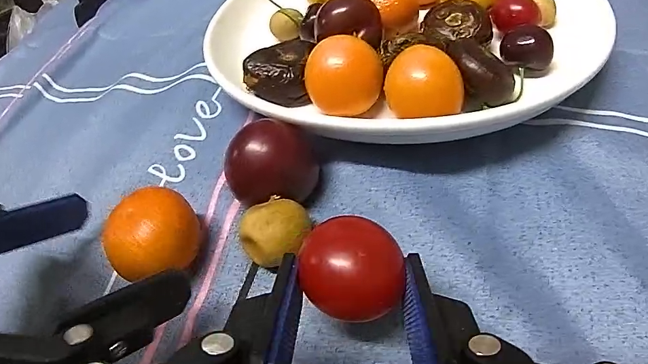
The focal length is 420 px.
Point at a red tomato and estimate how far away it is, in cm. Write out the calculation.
Pixel: (351, 275)
Edge pixels: (298, 269), (403, 269)
Size in the image = 403 − 298 = 105 px
True size ≈ 2.9 cm
Depth = focal length × true size ÷ size in the image = 420 × 2.9 ÷ 105 = 11.6 cm
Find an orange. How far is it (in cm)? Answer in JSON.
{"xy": [151, 232], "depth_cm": 14.6}
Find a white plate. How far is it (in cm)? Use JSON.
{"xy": [238, 30], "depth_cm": 26.8}
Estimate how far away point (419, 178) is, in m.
0.18
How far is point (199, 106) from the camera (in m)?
0.25
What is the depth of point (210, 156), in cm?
21.4
